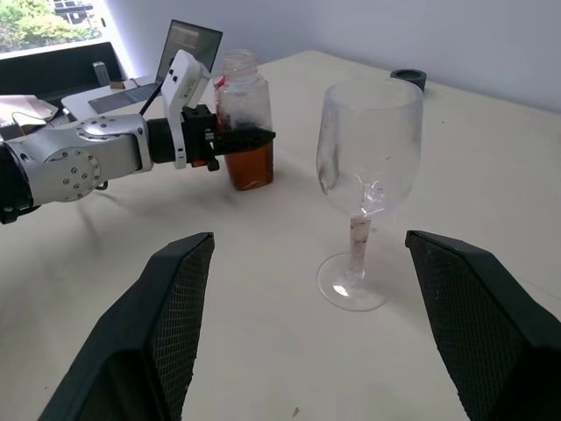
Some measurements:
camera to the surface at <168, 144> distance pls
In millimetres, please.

359 millimetres

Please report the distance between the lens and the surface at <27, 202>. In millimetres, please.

307 millimetres

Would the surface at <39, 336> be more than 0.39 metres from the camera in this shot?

no

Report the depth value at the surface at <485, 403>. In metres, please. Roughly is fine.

0.07 metres

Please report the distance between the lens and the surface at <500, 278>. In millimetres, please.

70 millimetres

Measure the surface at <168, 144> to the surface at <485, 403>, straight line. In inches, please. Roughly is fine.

14 inches

